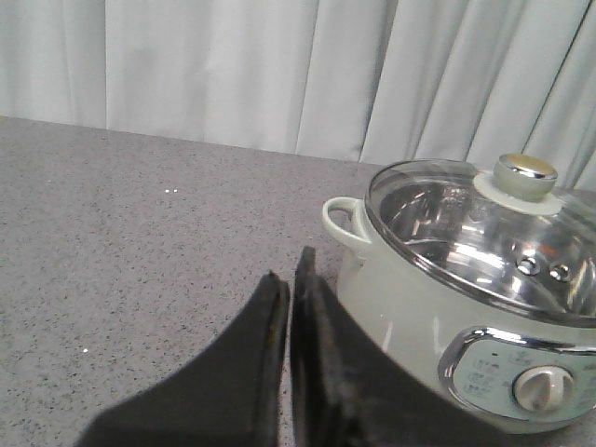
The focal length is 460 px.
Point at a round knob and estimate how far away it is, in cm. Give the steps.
Pixel: (543, 388)
Edge pixels: (513, 389), (572, 389)
Size in pixels = 572 − 513 = 59 px
Real size ≈ 3.8 cm
Distance from the camera = focal length × real size / size in pixels = 460 × 3.8 / 59 = 29.6 cm
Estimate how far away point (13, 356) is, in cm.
36.6
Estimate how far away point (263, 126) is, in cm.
77.4
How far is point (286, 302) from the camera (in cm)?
11.9
